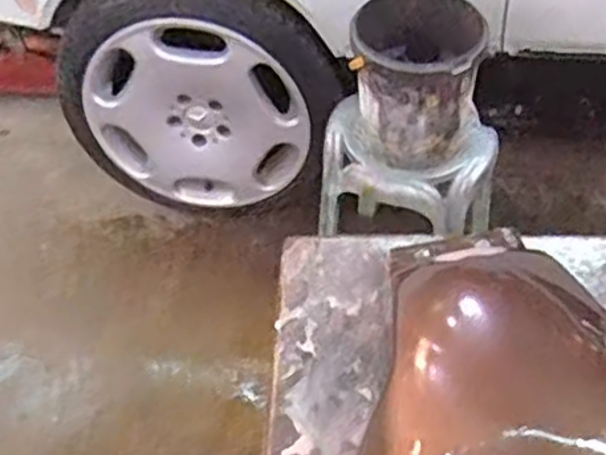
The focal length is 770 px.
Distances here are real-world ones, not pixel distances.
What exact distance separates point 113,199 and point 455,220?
90.6 cm

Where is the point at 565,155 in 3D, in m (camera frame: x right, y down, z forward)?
(0.637, -0.173, 1.847)

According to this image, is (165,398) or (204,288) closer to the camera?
(165,398)

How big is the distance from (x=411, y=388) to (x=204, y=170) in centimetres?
110.8

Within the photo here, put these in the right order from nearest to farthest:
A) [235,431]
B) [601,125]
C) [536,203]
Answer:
[235,431], [601,125], [536,203]

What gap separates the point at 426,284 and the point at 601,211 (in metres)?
1.182

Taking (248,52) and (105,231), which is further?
(105,231)

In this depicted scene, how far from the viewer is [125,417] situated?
5.176 ft

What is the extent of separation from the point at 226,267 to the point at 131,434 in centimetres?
47.6

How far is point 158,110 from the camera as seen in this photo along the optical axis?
170.7cm

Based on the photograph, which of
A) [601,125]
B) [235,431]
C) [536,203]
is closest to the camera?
[235,431]

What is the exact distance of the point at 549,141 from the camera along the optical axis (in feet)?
6.048

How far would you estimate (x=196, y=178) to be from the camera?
5.842 ft

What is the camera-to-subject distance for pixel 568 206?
1921mm

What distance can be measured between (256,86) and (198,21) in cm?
16.5

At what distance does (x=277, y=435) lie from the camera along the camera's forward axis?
0.762m

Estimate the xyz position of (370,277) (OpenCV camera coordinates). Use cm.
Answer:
(7.8, 5.8, 87.4)

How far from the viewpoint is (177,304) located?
5.902 ft

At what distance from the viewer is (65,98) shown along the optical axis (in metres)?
1.710

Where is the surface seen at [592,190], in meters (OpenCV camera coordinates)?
(0.712, -0.091, 1.861)

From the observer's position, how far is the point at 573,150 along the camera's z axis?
5.997 feet

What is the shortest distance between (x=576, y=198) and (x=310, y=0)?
84.1cm
